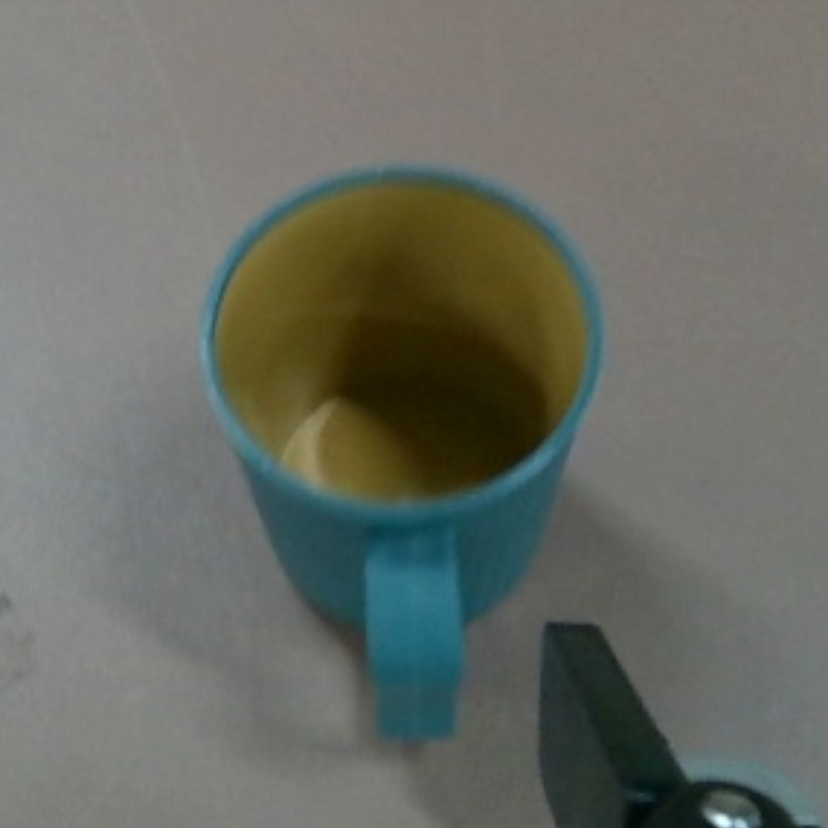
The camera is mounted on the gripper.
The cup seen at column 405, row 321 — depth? 30 cm
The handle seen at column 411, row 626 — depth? 21 cm
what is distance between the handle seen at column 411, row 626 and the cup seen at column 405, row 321 10 cm
